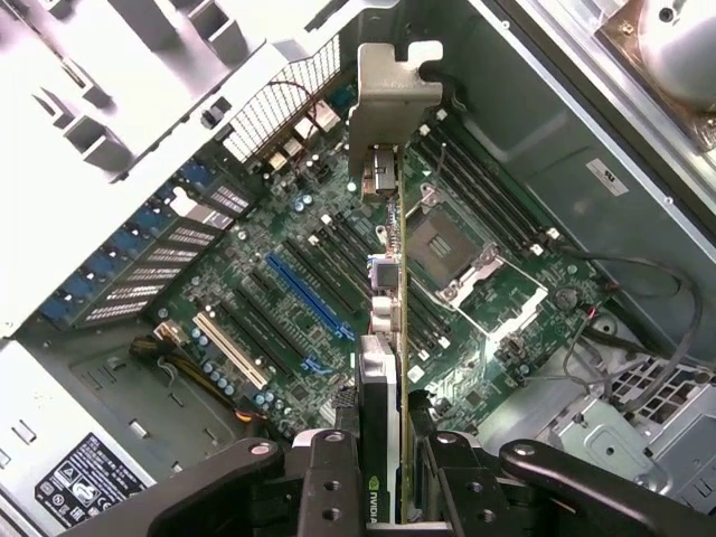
Please verify whether the lens is less than 200 mm from the motherboard at x=302, y=280. Answer yes or no.
no

Based on this photo, what's the distance between the spot at pixel x=510, y=312 and the motherboard at x=302, y=280?
~190 mm

Estimate the distance between the camera and the spot at pixel x=37, y=369.
~251 mm

Quick check: how far is the spot at pixel x=582, y=194 from the spot at pixel x=261, y=112?
~245 mm

